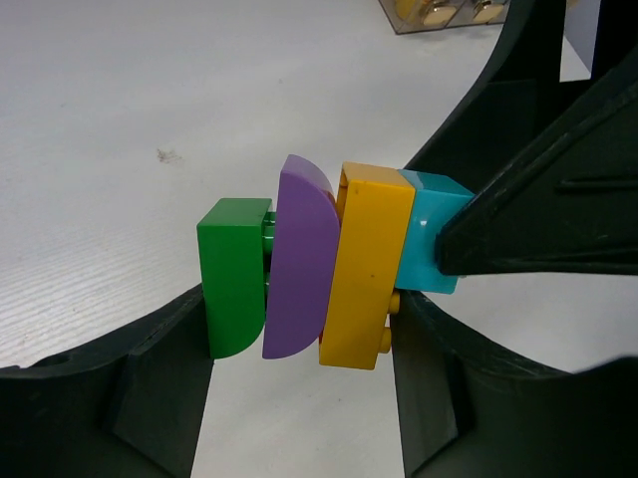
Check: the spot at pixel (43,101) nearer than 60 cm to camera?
yes

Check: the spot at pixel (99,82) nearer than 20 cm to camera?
no

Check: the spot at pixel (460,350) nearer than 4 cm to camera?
no

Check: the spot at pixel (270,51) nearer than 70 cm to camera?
yes

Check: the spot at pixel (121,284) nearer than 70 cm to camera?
yes

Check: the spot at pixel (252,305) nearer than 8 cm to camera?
no

